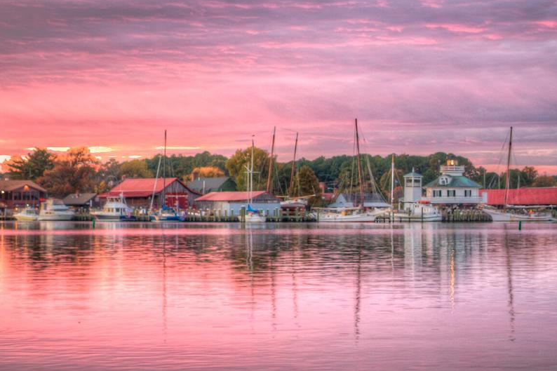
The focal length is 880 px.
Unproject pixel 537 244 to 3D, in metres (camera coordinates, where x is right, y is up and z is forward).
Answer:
(20.56, -4.72, 69.13)

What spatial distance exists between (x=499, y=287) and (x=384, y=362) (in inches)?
652

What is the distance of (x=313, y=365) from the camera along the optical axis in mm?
18300

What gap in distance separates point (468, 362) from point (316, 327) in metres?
5.96

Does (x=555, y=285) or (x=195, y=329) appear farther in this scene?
(x=555, y=285)

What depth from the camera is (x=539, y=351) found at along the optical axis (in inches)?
774

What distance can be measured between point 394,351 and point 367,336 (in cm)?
216

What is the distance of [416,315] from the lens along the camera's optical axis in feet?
84.1

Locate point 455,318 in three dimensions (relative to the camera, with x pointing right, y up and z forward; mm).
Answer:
(5069, -3820, 25080)

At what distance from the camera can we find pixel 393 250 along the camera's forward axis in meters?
61.4

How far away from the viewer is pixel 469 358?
62.1 feet

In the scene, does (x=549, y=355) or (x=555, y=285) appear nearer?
(x=549, y=355)

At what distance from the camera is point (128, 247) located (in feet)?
218

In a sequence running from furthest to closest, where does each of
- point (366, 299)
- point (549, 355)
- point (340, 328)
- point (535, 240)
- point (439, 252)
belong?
1. point (535, 240)
2. point (439, 252)
3. point (366, 299)
4. point (340, 328)
5. point (549, 355)

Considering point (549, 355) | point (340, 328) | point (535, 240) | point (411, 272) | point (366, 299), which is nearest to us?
point (549, 355)

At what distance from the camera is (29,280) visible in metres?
38.6

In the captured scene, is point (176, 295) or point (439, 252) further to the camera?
point (439, 252)

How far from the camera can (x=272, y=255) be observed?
5493cm

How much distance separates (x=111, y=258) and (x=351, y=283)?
22.2 m

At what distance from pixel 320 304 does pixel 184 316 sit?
480 centimetres

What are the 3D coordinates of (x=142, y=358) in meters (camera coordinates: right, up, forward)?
(-2.93, -3.72, 19.38)

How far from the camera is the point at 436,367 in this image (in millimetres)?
17845

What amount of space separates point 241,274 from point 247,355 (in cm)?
2110
